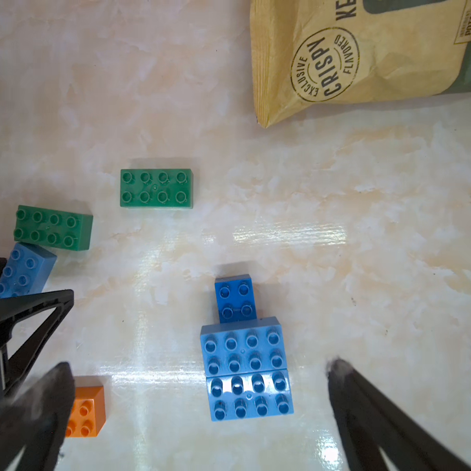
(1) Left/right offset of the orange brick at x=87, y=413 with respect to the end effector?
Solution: 3.9 inches to the left, roughly.
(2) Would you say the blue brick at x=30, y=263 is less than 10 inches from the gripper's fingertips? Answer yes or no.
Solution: Yes
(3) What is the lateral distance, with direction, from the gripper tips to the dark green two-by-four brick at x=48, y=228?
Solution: Maybe 5.4 inches to the left.
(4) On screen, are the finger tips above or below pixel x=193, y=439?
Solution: The finger tips appear above pixel x=193, y=439 in the camera image.
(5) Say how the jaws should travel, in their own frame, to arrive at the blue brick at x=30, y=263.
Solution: The gripper should go 5.8 inches to the left, 1.6 inches down and 5.1 inches forward.
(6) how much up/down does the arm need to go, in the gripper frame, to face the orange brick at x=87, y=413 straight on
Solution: 5.9 inches down in the wrist view.
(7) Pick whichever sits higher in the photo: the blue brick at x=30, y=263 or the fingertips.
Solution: In the photo, the blue brick at x=30, y=263 appears higher than the fingertips.
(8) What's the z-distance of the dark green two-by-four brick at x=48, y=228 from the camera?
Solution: It's roughly 9.5 inches from the lens.
